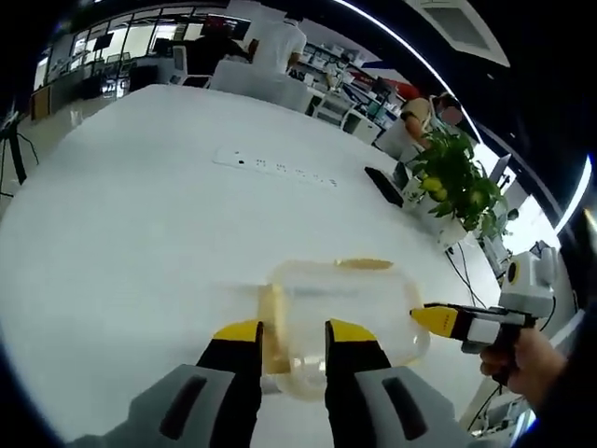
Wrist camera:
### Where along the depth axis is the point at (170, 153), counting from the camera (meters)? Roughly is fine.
0.28 m

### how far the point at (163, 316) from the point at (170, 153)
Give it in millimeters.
273 mm

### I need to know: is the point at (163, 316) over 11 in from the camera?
no

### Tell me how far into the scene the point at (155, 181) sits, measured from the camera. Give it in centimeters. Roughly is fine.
23 cm

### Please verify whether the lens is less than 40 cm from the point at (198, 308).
yes

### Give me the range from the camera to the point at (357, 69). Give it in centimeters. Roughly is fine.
391 cm

